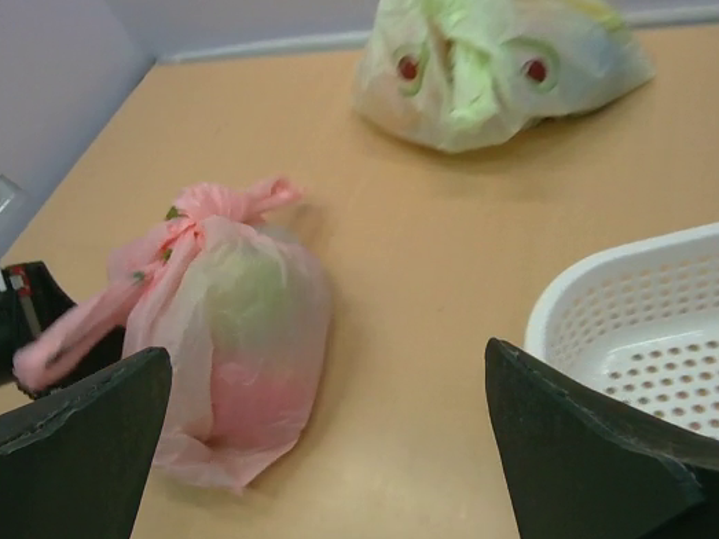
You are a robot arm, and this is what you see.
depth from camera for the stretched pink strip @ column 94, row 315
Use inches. Its depth is about 14.5 in.
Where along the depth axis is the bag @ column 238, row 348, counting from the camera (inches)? Its depth is about 14.8 in.
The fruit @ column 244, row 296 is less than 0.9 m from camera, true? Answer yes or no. yes
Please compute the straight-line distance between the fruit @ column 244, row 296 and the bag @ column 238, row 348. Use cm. The distance is about 3.7 cm.
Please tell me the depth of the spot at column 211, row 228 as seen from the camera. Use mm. Looks like 404 mm.
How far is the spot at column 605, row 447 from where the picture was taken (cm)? Close to 8.0 cm.
